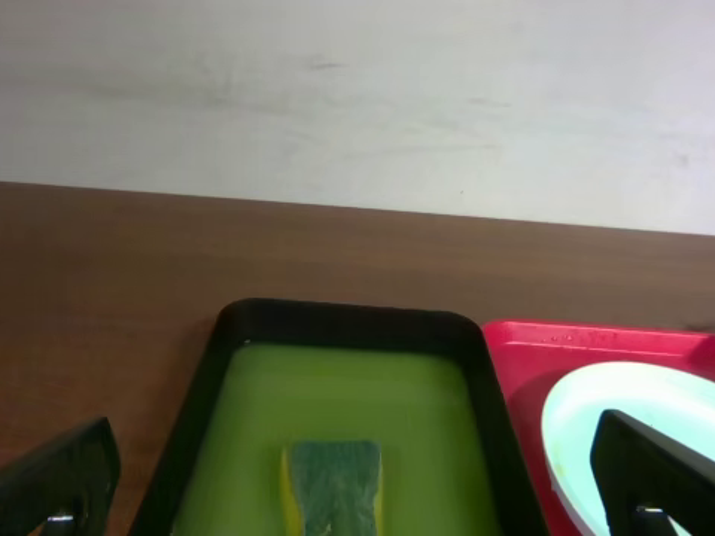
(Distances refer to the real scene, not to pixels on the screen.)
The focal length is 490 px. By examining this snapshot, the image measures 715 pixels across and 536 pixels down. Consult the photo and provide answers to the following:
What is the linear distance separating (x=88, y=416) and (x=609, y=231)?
23.99 inches

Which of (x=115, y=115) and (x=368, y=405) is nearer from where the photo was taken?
(x=368, y=405)

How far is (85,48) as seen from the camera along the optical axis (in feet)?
1.793

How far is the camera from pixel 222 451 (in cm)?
28.4

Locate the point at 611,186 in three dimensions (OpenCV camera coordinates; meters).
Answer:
(0.320, -0.102, 0.605)

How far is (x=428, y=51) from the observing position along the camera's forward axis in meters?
0.536

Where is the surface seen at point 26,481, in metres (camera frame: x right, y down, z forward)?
(-0.047, 0.031, 0.069)

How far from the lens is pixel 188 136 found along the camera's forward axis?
59.5cm

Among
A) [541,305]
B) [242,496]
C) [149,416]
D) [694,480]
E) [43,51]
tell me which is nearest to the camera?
[694,480]

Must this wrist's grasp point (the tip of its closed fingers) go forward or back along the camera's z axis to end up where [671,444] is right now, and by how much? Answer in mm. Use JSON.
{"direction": "back", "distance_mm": 17}

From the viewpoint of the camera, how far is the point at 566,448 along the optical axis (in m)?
0.305

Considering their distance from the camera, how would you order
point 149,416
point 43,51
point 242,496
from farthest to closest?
point 43,51, point 149,416, point 242,496

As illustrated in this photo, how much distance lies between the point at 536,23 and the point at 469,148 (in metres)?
0.149

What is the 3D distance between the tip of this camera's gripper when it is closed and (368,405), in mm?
239

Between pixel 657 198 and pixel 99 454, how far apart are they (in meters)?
0.686

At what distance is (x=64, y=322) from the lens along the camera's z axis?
37.8 cm

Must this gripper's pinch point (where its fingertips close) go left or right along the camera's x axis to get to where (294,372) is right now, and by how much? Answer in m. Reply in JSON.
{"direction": "left", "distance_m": 0.045}

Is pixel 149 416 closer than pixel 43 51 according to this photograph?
Yes

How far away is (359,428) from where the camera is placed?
0.309 meters

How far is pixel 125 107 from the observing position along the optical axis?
1.902 feet

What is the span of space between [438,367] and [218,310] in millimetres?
189

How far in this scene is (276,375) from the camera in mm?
343

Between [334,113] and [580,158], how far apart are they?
0.304 meters

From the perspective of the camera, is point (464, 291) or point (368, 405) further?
point (464, 291)

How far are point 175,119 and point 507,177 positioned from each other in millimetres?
415

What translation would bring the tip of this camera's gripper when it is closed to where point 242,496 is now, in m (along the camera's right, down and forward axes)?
(-0.062, 0.090, 0.165)

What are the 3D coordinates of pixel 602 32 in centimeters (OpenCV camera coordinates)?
(26.5, -25.5, 51.7)
